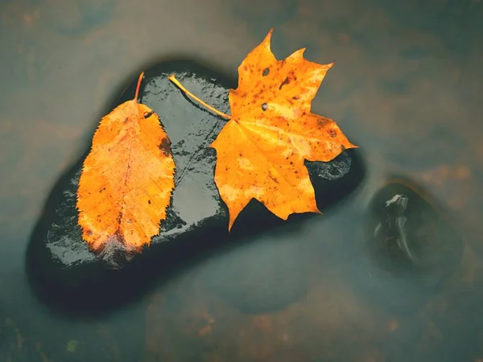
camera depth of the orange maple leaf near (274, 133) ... 0.39 meters
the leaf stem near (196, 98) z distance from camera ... 0.42 meters
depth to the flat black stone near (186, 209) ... 0.42 meters
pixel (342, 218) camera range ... 0.42 meters
